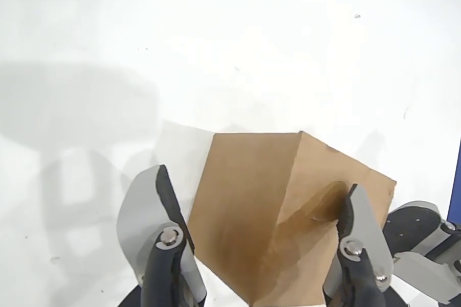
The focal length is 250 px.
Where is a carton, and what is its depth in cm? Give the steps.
Location: (259, 219)
Edge pixels: (237, 294), (319, 140)
Span in the image = √((319 - 237)² + (294 - 140)²) = 174 px
True span ≈ 8.0 cm
Distance = focal length × true span / span in the image = 250 × 8.0 / 174 = 11.5 cm
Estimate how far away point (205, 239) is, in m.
0.142
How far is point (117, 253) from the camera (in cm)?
14.0
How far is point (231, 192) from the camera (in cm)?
13.5
